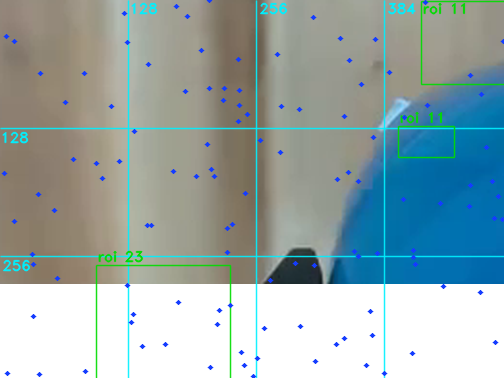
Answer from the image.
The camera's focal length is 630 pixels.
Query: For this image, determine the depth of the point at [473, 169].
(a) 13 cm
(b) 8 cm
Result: b
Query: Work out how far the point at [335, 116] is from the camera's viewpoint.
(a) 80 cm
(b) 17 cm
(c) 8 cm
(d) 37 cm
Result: b
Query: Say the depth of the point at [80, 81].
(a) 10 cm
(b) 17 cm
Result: b
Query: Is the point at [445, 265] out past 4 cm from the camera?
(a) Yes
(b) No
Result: a
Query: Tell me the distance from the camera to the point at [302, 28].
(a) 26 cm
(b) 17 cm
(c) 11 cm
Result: b
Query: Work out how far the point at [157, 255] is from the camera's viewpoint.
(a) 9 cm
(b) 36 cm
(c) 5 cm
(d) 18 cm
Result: d
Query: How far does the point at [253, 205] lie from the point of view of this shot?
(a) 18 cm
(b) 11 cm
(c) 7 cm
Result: a
